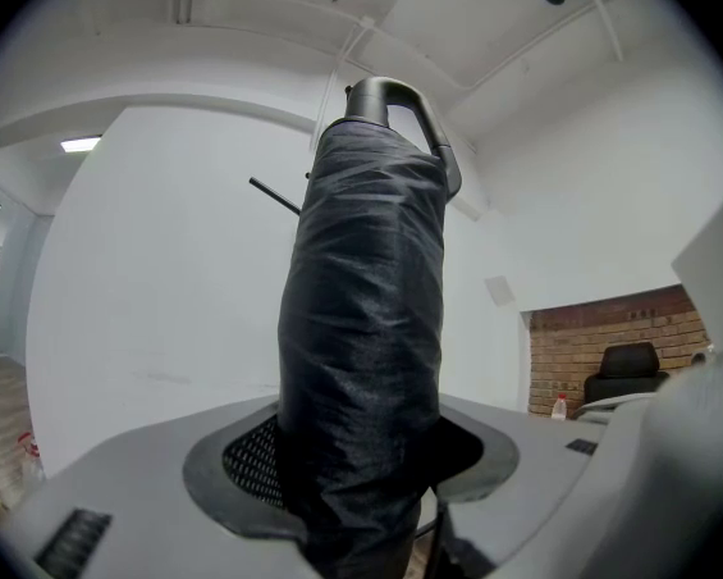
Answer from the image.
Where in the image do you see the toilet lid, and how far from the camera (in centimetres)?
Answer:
no toilet lid in view
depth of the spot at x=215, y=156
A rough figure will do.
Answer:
56 cm
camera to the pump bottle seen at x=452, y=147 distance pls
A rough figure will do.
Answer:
pump bottle not visible
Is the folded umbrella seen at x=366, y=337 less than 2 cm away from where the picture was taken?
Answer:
no
